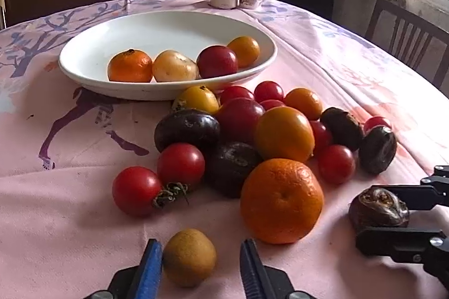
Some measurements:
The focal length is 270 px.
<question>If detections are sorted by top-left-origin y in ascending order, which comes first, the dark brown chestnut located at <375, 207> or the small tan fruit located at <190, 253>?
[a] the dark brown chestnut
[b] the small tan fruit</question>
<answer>[a] the dark brown chestnut</answer>
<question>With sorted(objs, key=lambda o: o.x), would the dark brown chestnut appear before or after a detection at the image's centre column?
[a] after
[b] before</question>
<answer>[a] after</answer>
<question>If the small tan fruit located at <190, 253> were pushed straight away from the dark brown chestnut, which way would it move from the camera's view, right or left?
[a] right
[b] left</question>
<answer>[b] left</answer>
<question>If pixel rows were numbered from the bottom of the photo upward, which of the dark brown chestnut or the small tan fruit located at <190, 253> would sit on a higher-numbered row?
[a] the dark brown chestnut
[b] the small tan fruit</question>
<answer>[a] the dark brown chestnut</answer>
